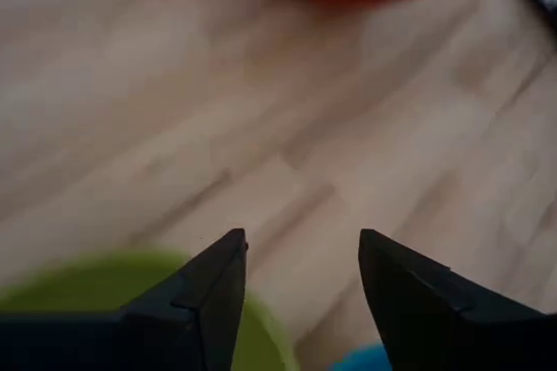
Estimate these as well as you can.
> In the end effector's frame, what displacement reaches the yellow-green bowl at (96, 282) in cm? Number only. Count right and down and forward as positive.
-11.0, 5.4, 5.6
